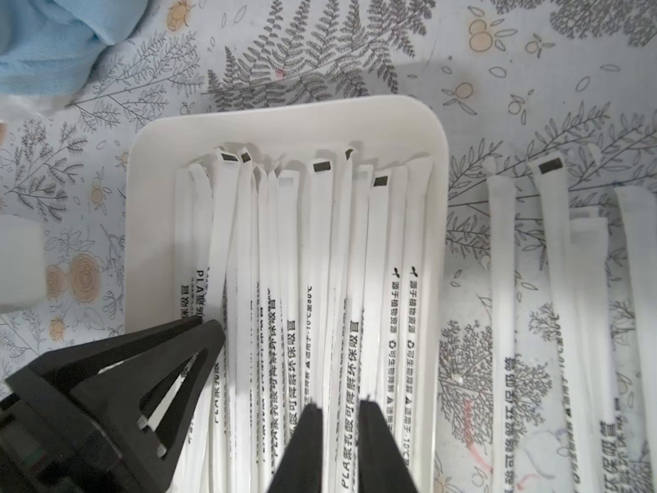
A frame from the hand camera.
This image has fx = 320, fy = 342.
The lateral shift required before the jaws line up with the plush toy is 18.7 cm left.
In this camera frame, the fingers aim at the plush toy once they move up.
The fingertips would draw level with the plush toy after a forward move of 14.2 cm.
